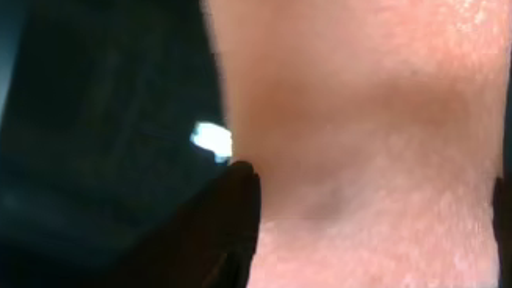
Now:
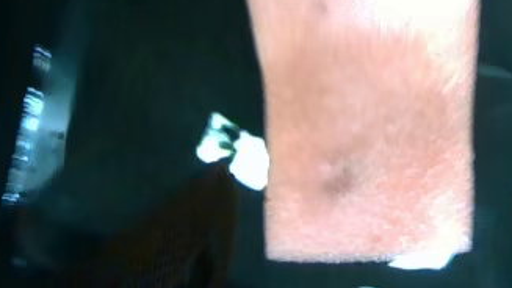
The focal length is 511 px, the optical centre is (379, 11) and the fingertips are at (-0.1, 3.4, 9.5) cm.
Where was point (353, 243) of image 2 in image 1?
[344, 285]
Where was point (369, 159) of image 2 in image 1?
[365, 179]
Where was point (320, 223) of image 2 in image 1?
[300, 259]
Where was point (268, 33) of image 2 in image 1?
[225, 8]
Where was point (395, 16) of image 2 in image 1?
out of view
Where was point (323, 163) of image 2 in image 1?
[304, 184]
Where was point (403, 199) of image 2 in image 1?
[410, 231]
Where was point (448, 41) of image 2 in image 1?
[474, 23]
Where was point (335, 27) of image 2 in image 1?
[318, 1]
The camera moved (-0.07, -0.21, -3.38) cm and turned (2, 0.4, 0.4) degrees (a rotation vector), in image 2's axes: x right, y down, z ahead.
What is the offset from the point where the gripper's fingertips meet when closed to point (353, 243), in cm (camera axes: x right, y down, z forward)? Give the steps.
Same point in image 1: (344, 285)
Lens distortion: small
Without the rotation = (344, 285) rotated by (-2, -0.4, -0.4) degrees = (342, 309)
Shift in y = 309 − 243 = 66 px
Pixels from centre = 309 − 11 = 298 px
Depth = (focal length × move down − pixels from centre × move ahead) / shift = (511 × (-0.21) − 298 × (-3.38)) / 66 = (-107.31 − (-1007.24)) / 66 = 899.93 / 66 = 13.6 cm
Right of the camera = (x − centre x) × depth / focal length = (353 − 379) × 13.6 / 511 = -0.7 cm
Down from the camera = (y − centre y) × depth / focal length = (243 − 11) × 13.6 / 511 = 6.2 cm
From the fingertips = (right, down, depth) − fingertips = (-0.7, 6.2, 13.6) − (-0.1, 3.4, 9.5) = (-0.6, 2.8, 4.1) cm
Between the fingers? no
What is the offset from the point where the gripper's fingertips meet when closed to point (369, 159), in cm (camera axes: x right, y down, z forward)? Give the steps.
Same point in image 1: (365, 179)
Lens distortion: small
Without the rotation = (365, 179) rotated by (-2, -0.4, -0.4) degrees = (362, 199)
Shift in y = 199 − 159 = 40 px
Pixels from centre = 199 − 11 = 188 px
Depth = (focal length × move down − pixels from centre × move ahead) / shift = (511 × (-0.21) − 188 × (-3.38)) / 40 = (-107.31 − (-635.44)) / 40 = 528.13 / 40 = 13.2 cm
Right of the camera = (x − centre x) × depth / focal length = (369 − 379) × 13.2 / 511 = -0.3 cm
Down from the camera = (y − centre y) × depth / focal length = (159 − 11) × 13.2 / 511 = 3.8 cm
From the fingertips = (right, down, depth) − fingertips = (-0.3, 3.8, 13.2) − (-0.1, 3.4, 9.5) = (-0.2, 0.4, 3.7) cm
Between the fingers? no
